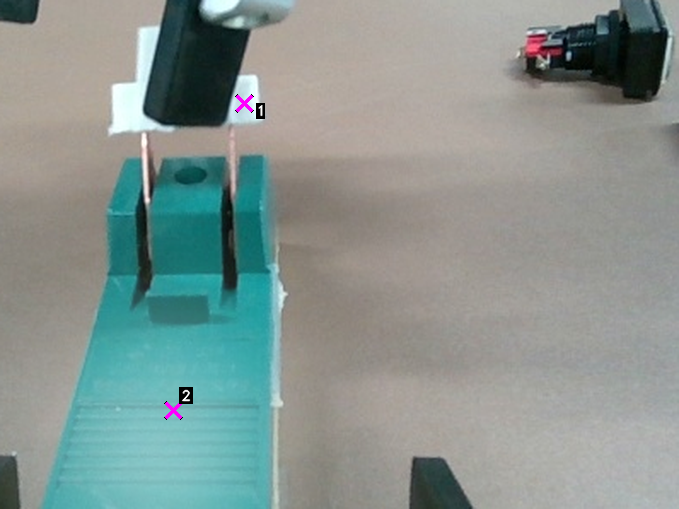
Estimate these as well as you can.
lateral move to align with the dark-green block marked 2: left: 0.6 cm
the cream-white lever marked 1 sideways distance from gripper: right: 0.8 cm
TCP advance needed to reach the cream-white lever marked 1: 2.0 cm
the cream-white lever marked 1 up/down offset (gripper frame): up: 9.9 cm
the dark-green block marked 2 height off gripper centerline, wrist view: up: 3.1 cm
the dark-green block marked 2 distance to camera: 13.5 cm
